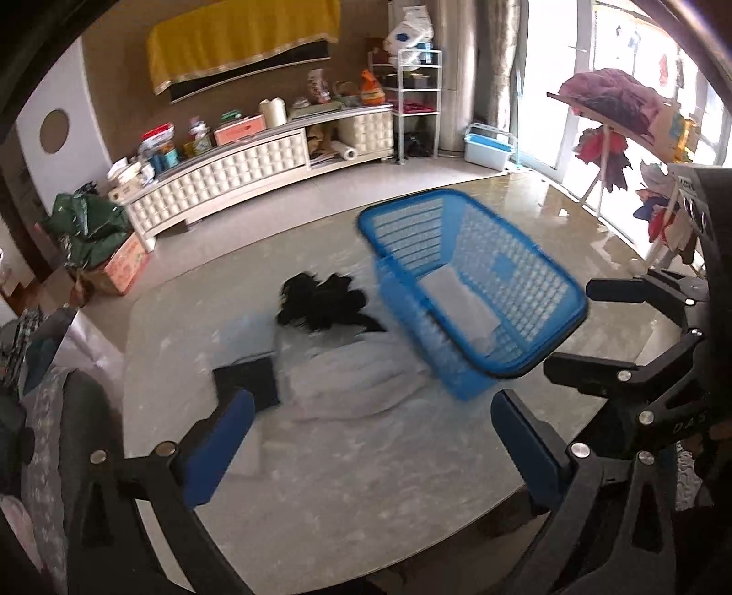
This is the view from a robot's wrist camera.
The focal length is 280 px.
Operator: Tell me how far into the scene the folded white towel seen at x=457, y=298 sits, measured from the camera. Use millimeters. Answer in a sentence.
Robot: Along the camera's viewing axis, the folded white towel seen at x=457, y=298 is 329mm out.
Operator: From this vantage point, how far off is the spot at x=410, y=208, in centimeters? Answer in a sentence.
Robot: From where the picture was taken, the spot at x=410, y=208 is about 35.6cm away.
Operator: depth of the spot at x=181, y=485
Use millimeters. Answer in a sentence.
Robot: In camera coordinates, the spot at x=181, y=485 has a depth of 50mm.
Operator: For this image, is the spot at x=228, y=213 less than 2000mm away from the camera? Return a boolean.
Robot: true
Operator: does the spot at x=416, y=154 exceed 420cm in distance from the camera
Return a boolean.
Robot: false
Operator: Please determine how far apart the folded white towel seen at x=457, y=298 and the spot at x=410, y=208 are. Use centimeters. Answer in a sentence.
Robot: The spot at x=410, y=208 lies at a distance from the folded white towel seen at x=457, y=298 of about 13.5cm.
